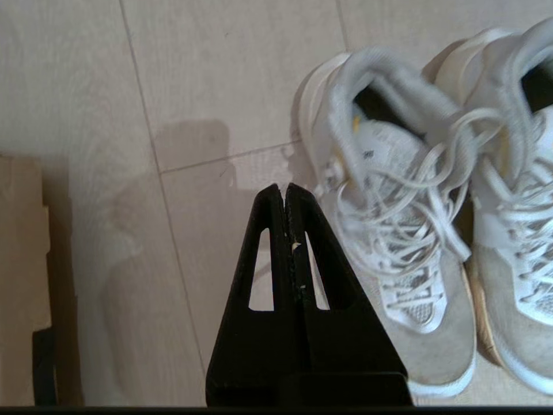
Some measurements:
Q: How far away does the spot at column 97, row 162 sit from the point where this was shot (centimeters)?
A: 37.3
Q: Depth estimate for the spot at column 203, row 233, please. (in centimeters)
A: 37.1
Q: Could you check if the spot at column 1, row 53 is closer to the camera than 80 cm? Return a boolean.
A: True
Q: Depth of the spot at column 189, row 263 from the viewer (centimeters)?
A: 37.4
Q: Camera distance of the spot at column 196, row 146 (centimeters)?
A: 36.2
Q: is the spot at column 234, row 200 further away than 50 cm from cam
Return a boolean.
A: False
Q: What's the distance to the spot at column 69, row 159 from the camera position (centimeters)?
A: 37.5
